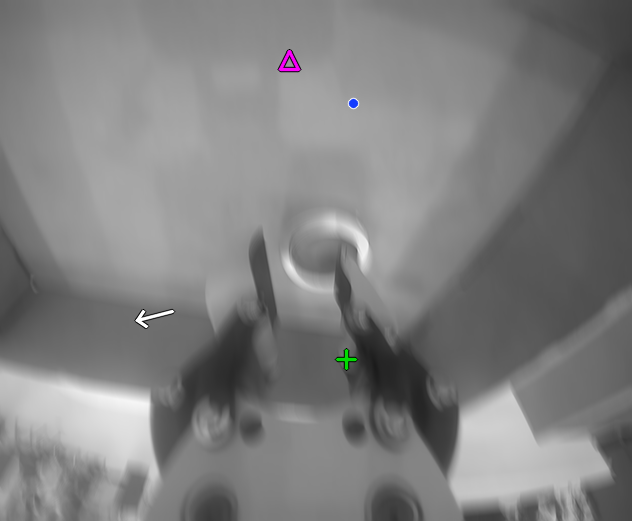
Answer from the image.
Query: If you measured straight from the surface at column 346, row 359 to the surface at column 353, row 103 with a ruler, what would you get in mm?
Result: 106mm
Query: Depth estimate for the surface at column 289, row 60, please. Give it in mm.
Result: 93mm
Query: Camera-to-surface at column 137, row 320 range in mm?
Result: 164mm
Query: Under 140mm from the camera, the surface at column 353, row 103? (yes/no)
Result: Yes
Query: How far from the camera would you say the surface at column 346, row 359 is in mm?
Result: 94mm
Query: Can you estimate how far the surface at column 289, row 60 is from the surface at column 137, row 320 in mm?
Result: 184mm
